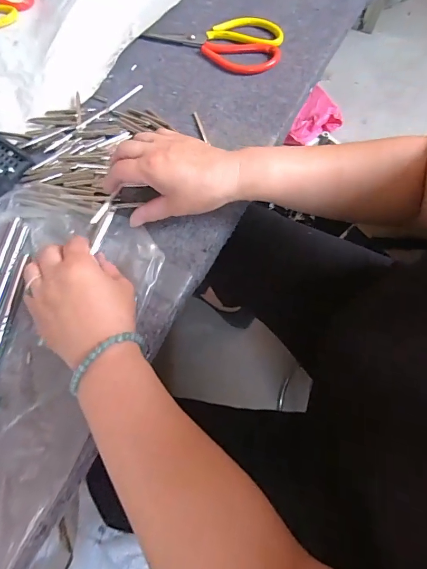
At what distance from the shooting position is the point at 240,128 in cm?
41.3

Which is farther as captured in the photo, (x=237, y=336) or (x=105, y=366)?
(x=237, y=336)

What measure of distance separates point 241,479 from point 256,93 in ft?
1.302

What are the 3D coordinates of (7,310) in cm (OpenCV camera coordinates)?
(-19.6, 1.6, 36.3)

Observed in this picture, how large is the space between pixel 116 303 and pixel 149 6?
0.472 meters

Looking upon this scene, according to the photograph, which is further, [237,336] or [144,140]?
[237,336]

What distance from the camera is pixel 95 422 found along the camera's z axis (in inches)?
11.11

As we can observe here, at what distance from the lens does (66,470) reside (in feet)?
1.053

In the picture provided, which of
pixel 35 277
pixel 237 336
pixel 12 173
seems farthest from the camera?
pixel 237 336

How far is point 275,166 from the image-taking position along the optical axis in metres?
0.313

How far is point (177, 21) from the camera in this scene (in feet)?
1.519

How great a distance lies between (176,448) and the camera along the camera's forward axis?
29.3 centimetres

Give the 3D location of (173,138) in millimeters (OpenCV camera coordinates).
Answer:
(-39, -144, 328)

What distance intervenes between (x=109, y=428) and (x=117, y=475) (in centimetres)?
2.7

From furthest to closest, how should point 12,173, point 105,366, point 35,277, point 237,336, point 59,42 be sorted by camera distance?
point 237,336
point 59,42
point 12,173
point 35,277
point 105,366

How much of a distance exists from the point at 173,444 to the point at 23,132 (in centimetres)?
37.9

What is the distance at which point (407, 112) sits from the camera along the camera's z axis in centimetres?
120.0

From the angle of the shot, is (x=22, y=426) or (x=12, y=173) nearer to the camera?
(x=22, y=426)

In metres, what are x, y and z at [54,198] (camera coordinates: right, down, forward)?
(-0.173, -0.100, 0.384)

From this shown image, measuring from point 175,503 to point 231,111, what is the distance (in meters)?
0.382

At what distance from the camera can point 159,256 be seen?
0.357 metres

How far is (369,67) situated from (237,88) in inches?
42.49

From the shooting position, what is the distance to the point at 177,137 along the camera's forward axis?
32.9 centimetres
